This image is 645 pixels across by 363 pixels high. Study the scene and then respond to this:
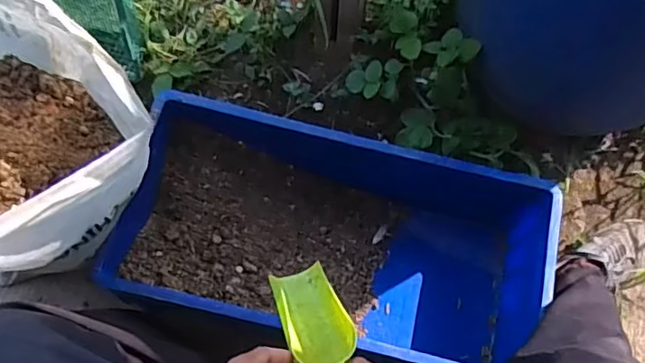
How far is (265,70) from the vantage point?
3.824 ft

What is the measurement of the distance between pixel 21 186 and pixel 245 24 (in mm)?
619

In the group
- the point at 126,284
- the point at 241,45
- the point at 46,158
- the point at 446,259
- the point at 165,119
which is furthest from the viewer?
the point at 241,45

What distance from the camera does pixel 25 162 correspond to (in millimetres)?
703

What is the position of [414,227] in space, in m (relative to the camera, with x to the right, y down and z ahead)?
(0.172, 0.088, 1.060)

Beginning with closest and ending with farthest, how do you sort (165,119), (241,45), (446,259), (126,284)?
1. (126,284)
2. (165,119)
3. (446,259)
4. (241,45)

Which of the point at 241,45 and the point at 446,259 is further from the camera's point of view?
the point at 241,45

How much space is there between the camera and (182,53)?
1.178 m

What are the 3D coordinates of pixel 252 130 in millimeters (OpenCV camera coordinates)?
(-123, -87, 1018)

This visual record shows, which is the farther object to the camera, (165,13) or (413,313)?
(165,13)

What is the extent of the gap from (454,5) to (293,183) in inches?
18.11

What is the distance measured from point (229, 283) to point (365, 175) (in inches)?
12.47

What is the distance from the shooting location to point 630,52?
32.17 inches

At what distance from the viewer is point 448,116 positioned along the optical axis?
1.108m

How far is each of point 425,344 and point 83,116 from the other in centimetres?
66.5

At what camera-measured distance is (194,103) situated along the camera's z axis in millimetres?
970

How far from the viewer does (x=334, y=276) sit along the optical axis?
1.005 m

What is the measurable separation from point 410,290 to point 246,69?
1.787 feet

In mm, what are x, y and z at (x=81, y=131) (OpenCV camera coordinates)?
(-327, -65, 786)

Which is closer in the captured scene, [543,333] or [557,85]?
[543,333]

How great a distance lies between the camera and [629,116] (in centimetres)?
99.4

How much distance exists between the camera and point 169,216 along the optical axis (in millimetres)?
963

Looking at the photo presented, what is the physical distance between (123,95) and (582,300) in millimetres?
678
